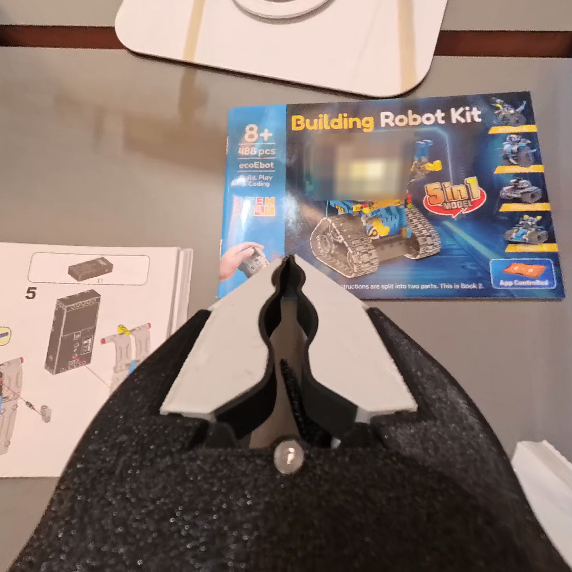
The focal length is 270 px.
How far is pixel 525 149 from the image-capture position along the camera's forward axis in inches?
6.10

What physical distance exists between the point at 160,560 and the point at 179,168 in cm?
18.7

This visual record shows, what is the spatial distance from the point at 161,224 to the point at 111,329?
69 mm

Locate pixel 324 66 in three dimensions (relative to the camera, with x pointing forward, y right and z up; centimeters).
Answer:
(17.6, 2.5, 14.5)

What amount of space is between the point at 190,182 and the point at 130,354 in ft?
0.36

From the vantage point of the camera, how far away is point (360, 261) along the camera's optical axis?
0.15 metres

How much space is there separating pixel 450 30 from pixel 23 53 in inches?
12.21

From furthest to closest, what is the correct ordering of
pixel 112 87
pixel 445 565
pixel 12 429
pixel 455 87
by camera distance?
pixel 112 87 > pixel 455 87 > pixel 12 429 > pixel 445 565

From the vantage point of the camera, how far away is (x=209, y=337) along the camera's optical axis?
0.277 ft

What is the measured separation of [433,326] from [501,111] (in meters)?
0.14

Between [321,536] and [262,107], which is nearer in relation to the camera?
[321,536]

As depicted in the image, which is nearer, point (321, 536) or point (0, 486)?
point (321, 536)

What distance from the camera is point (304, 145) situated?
6.69 inches

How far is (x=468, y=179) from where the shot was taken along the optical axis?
15.5 cm

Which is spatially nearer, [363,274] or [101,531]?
[101,531]

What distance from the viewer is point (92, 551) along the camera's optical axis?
0.04 meters

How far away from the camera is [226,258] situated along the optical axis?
160mm

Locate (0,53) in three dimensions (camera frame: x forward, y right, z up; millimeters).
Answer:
(210, -218, 178)

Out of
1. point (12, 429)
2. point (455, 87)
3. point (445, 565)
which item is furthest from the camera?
point (455, 87)

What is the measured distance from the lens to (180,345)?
8.2cm

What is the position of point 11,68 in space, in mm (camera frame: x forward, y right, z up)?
(206, -206, 164)

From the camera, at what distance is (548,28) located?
168 millimetres

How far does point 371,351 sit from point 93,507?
0.07 metres
